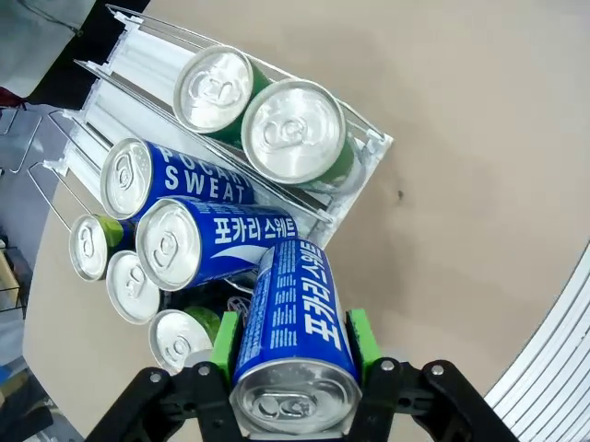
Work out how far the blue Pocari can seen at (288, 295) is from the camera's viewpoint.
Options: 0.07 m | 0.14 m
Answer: 0.14 m
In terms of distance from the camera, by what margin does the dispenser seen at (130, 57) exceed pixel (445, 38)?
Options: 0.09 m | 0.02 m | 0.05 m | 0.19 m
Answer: 0.09 m
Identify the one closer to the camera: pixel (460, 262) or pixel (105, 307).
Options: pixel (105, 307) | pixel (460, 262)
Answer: pixel (460, 262)
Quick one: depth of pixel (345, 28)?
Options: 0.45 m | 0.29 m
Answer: 0.29 m
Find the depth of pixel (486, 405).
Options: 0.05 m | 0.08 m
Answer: 0.08 m
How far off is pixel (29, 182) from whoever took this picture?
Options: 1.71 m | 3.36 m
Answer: 1.71 m
